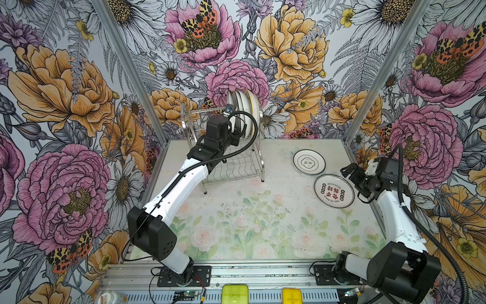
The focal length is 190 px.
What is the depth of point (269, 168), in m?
1.089
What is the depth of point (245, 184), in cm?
103.3
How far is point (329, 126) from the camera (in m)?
1.210
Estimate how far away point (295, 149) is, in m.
1.195
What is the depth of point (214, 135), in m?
0.568
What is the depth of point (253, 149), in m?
1.172
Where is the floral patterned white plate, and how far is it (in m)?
(330, 189), 1.008 m
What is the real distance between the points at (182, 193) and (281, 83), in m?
0.766
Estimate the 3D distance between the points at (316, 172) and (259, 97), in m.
0.512
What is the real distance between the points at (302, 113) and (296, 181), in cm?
40.1
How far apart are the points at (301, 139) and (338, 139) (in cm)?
24.2
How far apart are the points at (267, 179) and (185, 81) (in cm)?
66.6
